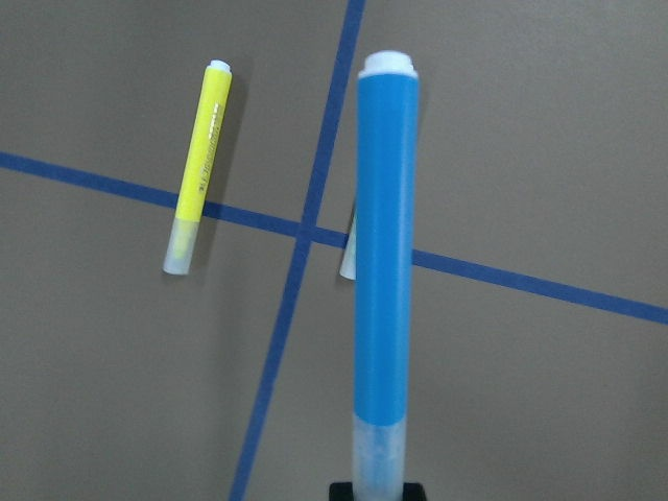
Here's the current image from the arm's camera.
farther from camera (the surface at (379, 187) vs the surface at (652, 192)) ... the surface at (652, 192)
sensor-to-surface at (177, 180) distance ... 305 millimetres
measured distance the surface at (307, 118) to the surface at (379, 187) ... 204 millimetres
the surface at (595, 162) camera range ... 293 millimetres
